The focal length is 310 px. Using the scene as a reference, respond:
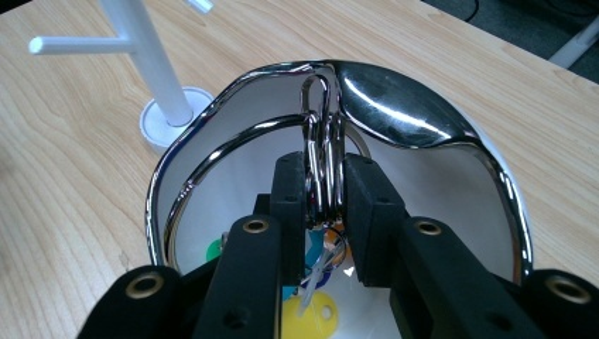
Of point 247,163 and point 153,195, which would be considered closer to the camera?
point 153,195

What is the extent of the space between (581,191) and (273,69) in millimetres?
229

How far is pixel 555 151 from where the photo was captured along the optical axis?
0.220 metres

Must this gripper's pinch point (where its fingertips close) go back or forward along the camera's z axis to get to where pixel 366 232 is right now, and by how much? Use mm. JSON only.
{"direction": "back", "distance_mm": 34}

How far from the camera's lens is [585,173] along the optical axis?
211 mm

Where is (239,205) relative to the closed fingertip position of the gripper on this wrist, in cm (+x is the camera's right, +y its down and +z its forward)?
(-3.9, 1.2, 4.3)

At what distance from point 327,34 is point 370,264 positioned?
0.259 meters

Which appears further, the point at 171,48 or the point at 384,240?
the point at 171,48

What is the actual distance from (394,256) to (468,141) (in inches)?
1.61

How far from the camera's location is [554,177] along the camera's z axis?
0.688ft

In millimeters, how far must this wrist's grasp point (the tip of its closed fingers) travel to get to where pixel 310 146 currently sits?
18

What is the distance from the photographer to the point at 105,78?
0.269 metres

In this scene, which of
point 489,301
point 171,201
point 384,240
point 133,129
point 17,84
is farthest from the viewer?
point 17,84

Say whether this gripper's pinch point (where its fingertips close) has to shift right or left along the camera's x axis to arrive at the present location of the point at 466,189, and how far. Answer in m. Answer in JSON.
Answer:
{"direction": "right", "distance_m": 0.044}

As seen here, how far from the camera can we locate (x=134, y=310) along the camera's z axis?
0.052 metres

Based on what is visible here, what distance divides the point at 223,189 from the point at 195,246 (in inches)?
1.13

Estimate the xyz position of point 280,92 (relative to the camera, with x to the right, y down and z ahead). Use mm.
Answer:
(-7, -27, 109)

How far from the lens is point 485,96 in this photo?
24.6 centimetres

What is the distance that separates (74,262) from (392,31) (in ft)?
1.021

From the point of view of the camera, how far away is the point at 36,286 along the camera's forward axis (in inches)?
7.24

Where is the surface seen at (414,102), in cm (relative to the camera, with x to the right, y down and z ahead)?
(3.5, -2.0, 9.2)

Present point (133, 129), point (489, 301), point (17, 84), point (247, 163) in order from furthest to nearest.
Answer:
1. point (17, 84)
2. point (133, 129)
3. point (247, 163)
4. point (489, 301)

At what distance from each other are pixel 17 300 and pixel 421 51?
34.4 cm

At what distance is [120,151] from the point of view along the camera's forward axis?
0.230m

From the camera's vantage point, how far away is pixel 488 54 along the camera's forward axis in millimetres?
270

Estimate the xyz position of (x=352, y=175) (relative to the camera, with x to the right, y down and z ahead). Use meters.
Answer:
(0.016, 0.002, 0.092)

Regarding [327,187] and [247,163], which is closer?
[327,187]
